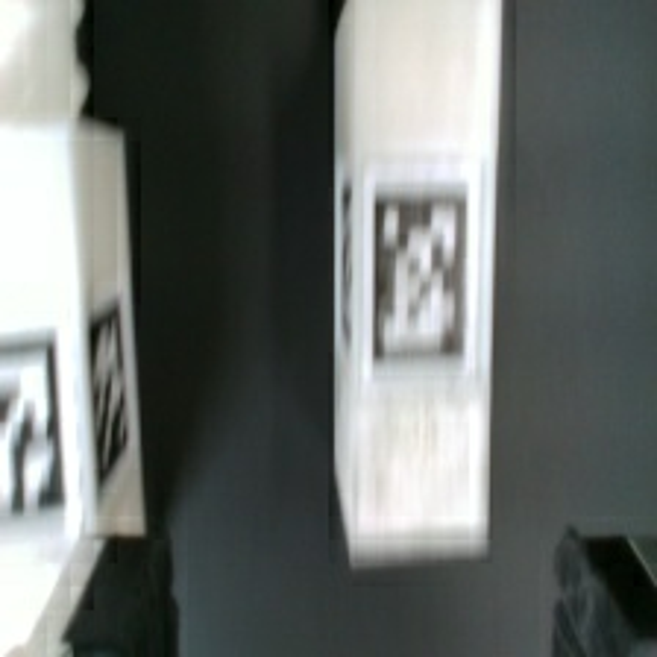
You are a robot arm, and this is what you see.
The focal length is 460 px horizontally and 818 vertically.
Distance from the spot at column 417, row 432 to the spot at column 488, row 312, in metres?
Looks like 0.020 m.
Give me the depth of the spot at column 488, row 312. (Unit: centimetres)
About 9.6 cm.
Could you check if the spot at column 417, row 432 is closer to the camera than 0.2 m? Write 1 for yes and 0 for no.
1
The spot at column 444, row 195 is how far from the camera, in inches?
Approximately 3.7 in.
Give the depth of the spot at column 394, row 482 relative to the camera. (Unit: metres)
Approximately 0.097 m.
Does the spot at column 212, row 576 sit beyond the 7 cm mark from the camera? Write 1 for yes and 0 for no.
1
